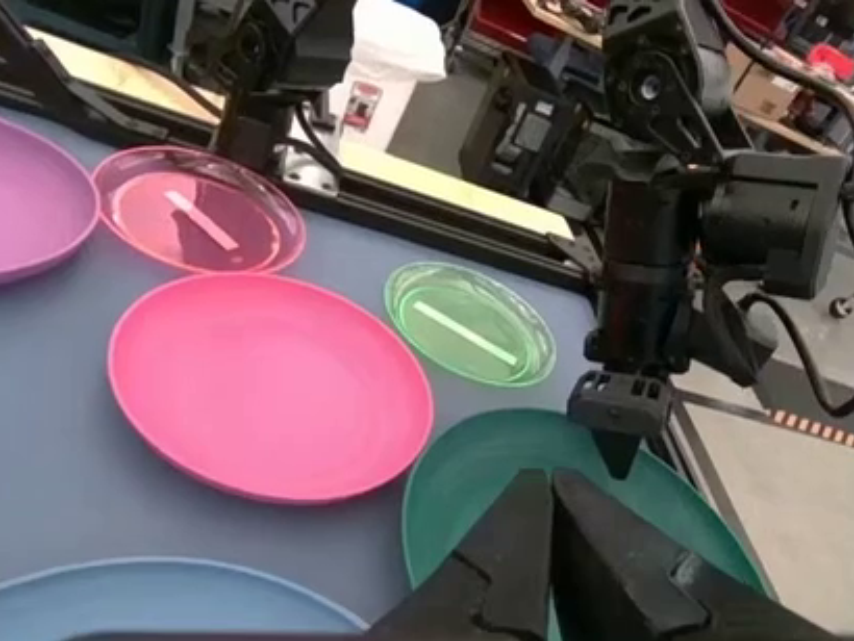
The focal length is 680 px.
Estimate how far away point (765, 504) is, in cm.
204.4
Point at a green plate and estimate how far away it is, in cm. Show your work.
Location: (461, 315)
Opposite edges: (388, 283), (552, 365)
Apparent span = √((552 − 388)² + (365 − 283)²) = 183 px
Real span ≈ 15.2 cm
Distance from the camera = focal length × real span / apparent span = 680 × 15.2 / 183 = 56.5 cm
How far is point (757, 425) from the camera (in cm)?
237.6
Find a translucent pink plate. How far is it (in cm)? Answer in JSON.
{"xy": [196, 211], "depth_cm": 52.2}
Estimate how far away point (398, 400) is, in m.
0.45
